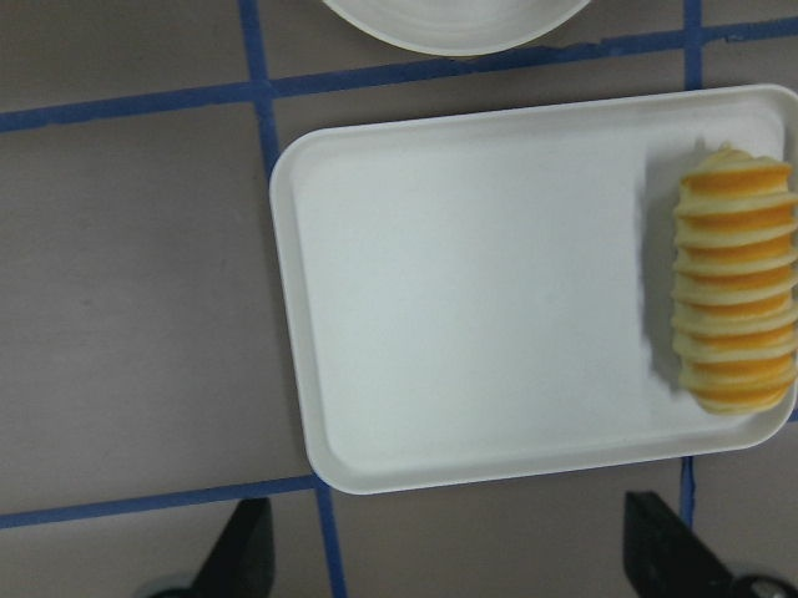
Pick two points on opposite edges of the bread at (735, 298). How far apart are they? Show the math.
Physical size: about 15.1 cm
Edges: (735, 148), (735, 412)
Size in pixels = 412 - 148 = 264 px
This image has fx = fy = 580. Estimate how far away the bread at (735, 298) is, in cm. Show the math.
Depth = focal length * physical size / size in pixels = 580 * 15.1 / 264 = 33.2 cm
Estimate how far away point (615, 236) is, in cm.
34.3
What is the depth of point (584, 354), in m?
0.36
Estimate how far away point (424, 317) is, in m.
0.35
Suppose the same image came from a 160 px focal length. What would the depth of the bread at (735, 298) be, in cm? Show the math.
Depth = focal length * physical size / size in pixels = 160 * 15.1 / 264 = 9.2 cm
